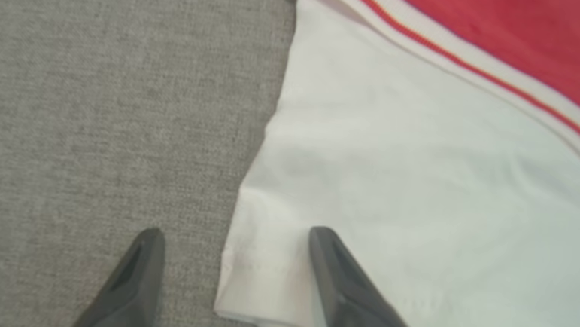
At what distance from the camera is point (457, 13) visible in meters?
0.14

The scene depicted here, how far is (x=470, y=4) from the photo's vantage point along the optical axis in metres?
0.14

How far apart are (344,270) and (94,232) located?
0.217 feet

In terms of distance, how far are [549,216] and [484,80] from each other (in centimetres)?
4.6

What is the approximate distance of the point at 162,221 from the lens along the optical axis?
100 millimetres

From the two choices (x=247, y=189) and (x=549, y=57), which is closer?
(x=247, y=189)

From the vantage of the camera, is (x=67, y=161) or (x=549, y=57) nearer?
(x=67, y=161)

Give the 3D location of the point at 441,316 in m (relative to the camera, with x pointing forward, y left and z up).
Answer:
(0.101, -0.039, -0.040)

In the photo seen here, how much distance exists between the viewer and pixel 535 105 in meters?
0.12

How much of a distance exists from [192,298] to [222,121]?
0.05 m

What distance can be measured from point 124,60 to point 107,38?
11 mm

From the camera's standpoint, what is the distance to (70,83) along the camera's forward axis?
4.38 inches

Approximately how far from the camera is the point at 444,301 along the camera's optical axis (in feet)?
0.34

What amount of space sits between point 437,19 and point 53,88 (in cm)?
12.7

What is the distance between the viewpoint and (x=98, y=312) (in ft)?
0.22

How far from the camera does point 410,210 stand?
0.358 ft

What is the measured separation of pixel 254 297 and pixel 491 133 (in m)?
0.08

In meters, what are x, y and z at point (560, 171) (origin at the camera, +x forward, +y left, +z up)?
(0.117, -0.078, -0.003)

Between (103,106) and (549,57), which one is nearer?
(103,106)

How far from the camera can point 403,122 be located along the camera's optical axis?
0.378 feet

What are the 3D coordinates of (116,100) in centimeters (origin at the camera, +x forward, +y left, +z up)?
(11.2, 5.3, 1.9)
